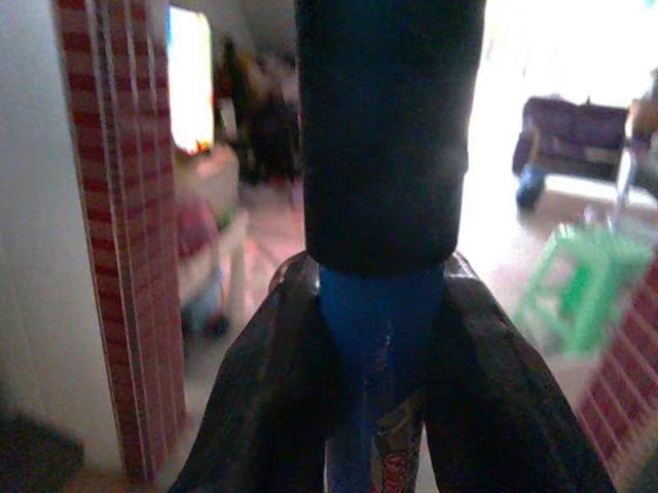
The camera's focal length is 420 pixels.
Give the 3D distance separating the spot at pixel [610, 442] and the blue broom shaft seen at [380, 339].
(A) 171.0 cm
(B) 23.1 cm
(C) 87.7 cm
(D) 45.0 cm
C
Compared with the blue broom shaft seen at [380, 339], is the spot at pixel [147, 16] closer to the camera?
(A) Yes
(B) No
B
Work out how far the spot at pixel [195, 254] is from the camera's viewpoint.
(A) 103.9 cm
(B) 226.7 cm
A
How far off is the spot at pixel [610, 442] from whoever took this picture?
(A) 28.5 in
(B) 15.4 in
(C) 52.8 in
A
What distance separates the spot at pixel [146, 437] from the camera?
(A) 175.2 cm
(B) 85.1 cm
B
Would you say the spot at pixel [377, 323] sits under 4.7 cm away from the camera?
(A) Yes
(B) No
B
